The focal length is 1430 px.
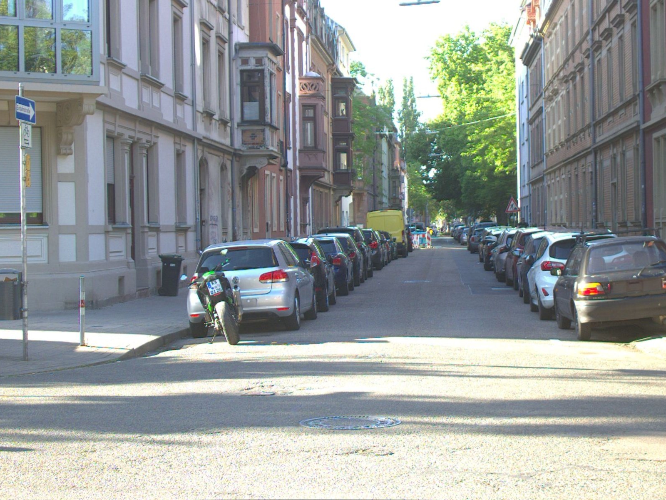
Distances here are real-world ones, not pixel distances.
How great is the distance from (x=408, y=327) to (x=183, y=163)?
13027 millimetres

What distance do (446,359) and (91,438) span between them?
285 inches

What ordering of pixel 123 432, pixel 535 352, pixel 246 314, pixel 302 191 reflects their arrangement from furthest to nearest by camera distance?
pixel 302 191, pixel 246 314, pixel 535 352, pixel 123 432

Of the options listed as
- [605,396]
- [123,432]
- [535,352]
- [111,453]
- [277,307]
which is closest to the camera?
[111,453]

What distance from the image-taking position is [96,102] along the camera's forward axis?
992 inches

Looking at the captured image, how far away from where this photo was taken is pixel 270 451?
9.98 metres

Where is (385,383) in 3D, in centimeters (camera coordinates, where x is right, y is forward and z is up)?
(54, 1489, -138)

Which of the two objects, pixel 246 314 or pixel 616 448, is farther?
pixel 246 314

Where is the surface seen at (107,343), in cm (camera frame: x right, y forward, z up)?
(-323, 2036, -133)

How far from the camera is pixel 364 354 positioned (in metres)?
18.4

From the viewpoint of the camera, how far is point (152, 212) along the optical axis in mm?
31561

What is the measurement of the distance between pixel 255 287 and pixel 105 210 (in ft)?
19.5

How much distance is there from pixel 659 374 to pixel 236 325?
6236 millimetres

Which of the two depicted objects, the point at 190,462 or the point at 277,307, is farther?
the point at 277,307

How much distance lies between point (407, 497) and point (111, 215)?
20.0m

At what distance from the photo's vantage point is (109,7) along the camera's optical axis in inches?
994

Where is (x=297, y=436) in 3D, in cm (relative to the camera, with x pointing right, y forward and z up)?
(-26, 1078, -139)

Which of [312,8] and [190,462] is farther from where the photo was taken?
[312,8]

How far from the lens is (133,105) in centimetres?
2901

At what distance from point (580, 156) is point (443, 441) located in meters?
53.0

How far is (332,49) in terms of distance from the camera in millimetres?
75838

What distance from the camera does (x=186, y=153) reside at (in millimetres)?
35216

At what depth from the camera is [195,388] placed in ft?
48.2
